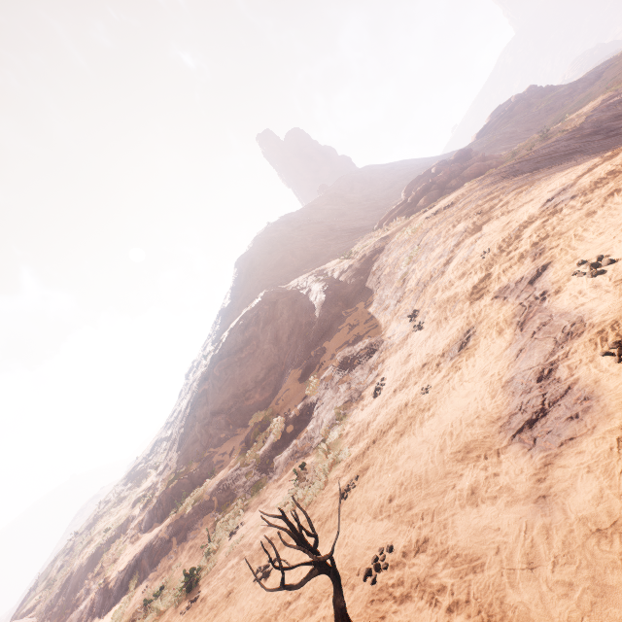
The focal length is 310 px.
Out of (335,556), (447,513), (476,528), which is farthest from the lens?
(335,556)

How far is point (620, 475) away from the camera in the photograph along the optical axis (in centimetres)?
323

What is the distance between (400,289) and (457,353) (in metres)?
7.13

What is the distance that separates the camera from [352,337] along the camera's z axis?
1559 centimetres

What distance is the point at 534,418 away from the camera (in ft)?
15.6

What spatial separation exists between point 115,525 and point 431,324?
1187 inches

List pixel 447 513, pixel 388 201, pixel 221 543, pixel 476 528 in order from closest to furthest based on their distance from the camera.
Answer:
pixel 476 528
pixel 447 513
pixel 221 543
pixel 388 201

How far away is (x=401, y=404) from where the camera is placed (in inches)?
359

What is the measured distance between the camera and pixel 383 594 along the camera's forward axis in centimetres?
437

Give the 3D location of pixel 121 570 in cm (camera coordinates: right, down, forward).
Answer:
(-1083, 1483, 1781)

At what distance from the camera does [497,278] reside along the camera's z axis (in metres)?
9.06

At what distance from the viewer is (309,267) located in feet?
109

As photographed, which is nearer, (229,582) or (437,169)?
(229,582)

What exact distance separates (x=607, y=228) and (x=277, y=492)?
13.1 metres

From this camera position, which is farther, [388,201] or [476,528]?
[388,201]

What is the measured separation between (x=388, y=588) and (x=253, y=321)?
22628mm

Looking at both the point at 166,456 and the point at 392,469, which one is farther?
the point at 166,456

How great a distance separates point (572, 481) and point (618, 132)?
2277cm

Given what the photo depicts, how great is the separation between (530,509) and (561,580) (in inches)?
34.1

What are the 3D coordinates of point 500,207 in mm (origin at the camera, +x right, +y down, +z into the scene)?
(7412, -4059, 12195)

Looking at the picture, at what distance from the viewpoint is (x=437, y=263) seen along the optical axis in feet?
43.3

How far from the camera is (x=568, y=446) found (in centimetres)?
398

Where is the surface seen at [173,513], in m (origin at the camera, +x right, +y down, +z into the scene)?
(-7.51, 11.07, 16.98)
